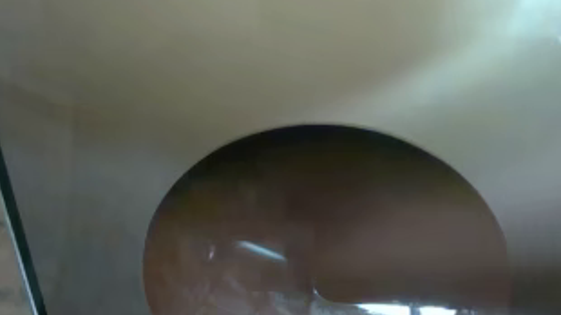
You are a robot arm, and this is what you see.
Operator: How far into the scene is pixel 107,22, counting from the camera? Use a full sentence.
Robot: Pixel 107,22 has a depth from the camera of 6.6cm.
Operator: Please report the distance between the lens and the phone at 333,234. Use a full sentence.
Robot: The phone at 333,234 is at a depth of 7.2cm.
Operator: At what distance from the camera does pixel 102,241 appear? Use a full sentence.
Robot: The camera sees pixel 102,241 at a depth of 7.7cm.
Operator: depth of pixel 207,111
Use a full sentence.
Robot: From where the picture was taken, pixel 207,111 is about 6.8cm away.
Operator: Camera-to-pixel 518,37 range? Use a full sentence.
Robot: In this image, the depth of pixel 518,37 is roughly 6.1cm.
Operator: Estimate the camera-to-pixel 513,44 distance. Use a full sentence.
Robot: The camera is separated from pixel 513,44 by 6.2cm.
